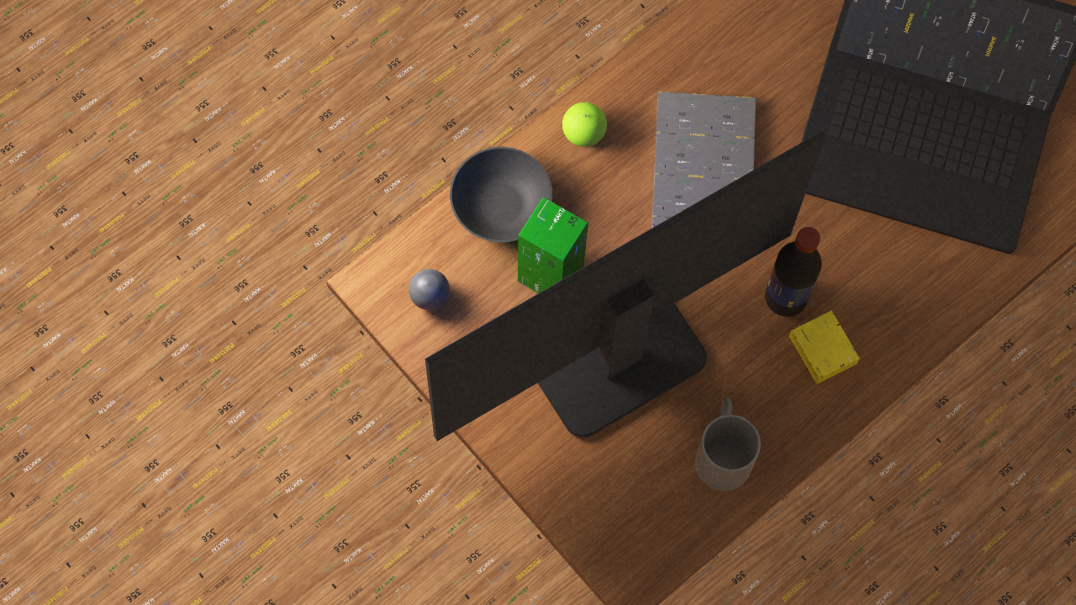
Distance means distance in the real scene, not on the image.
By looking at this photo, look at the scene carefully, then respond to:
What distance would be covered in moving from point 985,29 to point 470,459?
124.7 cm

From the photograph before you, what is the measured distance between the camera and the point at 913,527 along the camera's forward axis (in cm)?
374.4

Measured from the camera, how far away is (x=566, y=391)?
294.7cm

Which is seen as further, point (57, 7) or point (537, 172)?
point (57, 7)

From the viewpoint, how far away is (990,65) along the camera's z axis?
304.6 cm

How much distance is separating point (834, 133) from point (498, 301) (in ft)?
1.758

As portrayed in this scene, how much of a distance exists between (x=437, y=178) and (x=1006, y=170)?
1.220 m

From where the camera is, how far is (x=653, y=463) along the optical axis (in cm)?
292.7

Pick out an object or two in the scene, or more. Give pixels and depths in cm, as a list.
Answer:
- mug (727, 450): 293.0 cm
- bowl (498, 192): 304.5 cm

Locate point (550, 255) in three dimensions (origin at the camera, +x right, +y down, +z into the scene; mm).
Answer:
(16, -62, 2832)

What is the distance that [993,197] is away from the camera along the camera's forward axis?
9.992ft

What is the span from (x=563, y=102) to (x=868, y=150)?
0.437 m

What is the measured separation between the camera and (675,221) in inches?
101.60

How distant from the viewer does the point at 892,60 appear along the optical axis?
3.092 metres

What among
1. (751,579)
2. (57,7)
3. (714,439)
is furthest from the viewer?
(57,7)

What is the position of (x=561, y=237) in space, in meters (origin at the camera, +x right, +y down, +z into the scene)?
(0.031, -0.085, 2.834)

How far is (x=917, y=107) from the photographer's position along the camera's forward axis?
308.8cm

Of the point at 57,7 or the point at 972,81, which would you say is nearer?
the point at 972,81
